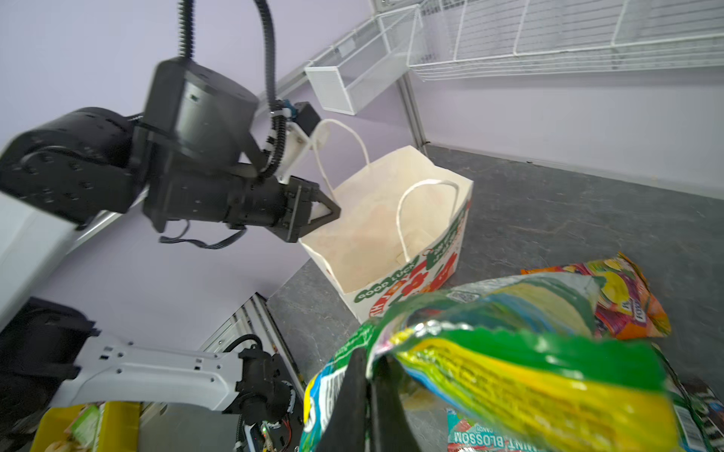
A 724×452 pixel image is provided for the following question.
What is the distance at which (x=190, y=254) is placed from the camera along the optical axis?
0.603 m

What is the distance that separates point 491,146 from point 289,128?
637mm

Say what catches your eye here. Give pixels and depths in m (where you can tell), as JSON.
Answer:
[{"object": "paper bag", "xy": [368, 234], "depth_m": 0.411}, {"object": "teal wrapper", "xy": [485, 438]}]

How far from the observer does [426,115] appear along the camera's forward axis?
33.40 inches

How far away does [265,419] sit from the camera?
0.429m

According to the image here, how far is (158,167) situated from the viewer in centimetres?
21.1

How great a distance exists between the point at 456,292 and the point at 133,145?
26.9 centimetres

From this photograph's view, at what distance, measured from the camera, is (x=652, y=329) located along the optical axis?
0.337 meters

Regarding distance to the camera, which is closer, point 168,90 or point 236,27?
point 168,90

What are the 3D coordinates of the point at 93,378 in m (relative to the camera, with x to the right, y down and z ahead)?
(-0.314, 0.174, 0.293)

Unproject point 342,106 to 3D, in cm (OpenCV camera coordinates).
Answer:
(-5.4, -23.8, 57.9)

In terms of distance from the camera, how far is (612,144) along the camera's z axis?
517mm

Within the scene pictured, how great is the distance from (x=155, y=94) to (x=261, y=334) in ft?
1.931

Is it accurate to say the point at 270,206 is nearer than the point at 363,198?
Yes

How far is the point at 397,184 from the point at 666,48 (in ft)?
1.095

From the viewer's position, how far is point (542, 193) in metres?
0.572

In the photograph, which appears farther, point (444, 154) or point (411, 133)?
point (411, 133)

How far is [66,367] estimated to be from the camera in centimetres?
27.9
